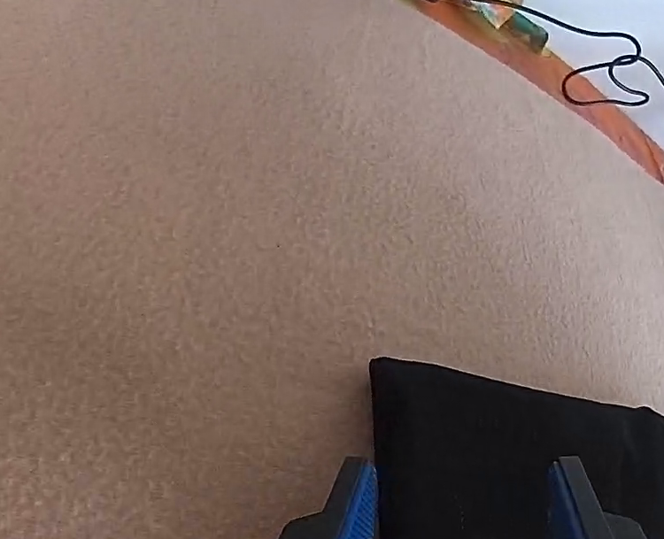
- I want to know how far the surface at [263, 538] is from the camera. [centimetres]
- Around 11.9 centimetres.
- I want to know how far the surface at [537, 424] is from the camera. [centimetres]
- Around 15.4 centimetres.
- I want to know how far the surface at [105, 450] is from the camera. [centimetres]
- Around 11.3 centimetres.
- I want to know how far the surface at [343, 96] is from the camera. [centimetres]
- Around 21.9 centimetres.
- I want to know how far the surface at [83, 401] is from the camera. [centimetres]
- Around 11.6 centimetres.
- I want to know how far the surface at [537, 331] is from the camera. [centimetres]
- Around 20.8 centimetres.
